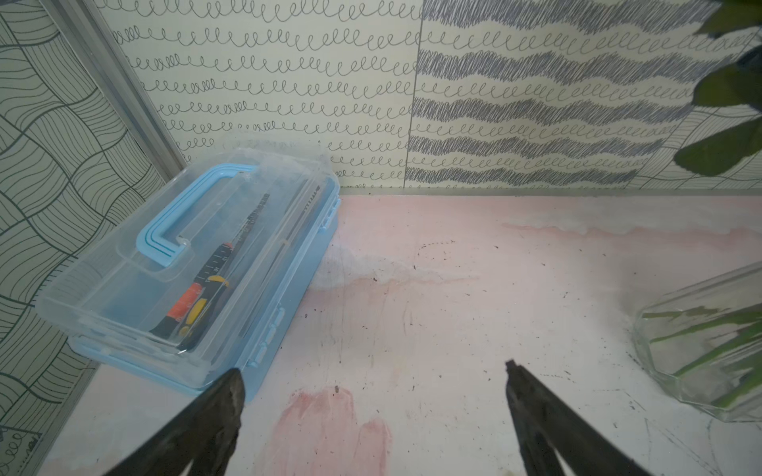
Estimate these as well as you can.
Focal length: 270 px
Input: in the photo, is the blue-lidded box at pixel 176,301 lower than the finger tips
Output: no
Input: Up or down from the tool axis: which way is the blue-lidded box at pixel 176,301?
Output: down
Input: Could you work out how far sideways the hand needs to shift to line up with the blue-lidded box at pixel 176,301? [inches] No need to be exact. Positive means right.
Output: -7
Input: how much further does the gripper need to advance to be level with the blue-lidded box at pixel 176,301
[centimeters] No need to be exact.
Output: 12
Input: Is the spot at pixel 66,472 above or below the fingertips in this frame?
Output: below
